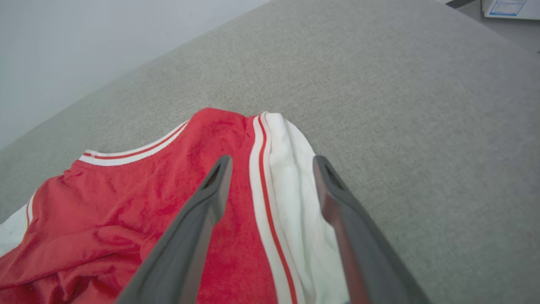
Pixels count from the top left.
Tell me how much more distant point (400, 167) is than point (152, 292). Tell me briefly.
I'd say 0.098 m.
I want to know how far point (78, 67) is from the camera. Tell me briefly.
That's 0.482 m.
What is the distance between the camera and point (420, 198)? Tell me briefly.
Approximately 0.138 m.
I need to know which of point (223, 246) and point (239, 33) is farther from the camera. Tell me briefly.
Point (239, 33) is more distant.
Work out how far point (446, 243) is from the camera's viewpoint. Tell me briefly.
About 0.124 m.
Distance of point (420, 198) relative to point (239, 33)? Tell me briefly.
0.303 m or so.
